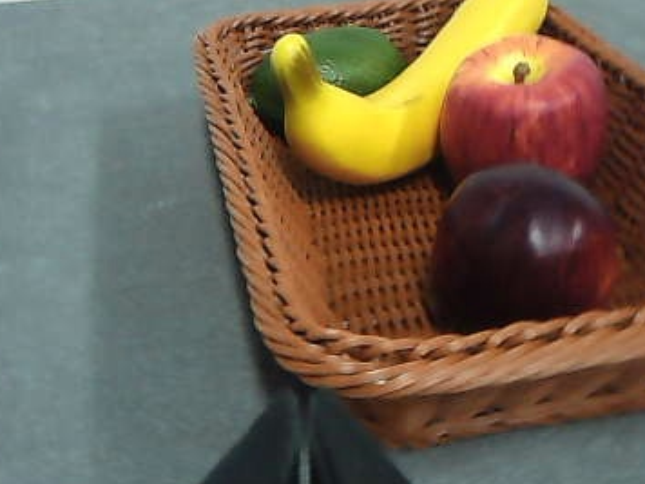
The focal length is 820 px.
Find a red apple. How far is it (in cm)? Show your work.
Location: (526, 106)
Endpoints: (444, 107), (609, 107)
Size in the image = 609 - 444 = 165 px
Actual size ≈ 6.6 cm
Distance = focal length · actual size / size in the image = 820 · 6.6 / 165 = 32.8 cm
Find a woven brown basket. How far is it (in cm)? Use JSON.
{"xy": [310, 327], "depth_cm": 22.3}
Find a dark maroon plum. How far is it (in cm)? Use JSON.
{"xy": [522, 245], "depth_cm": 26.2}
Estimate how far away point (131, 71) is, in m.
0.545
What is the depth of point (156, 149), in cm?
45.0
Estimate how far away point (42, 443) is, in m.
0.275
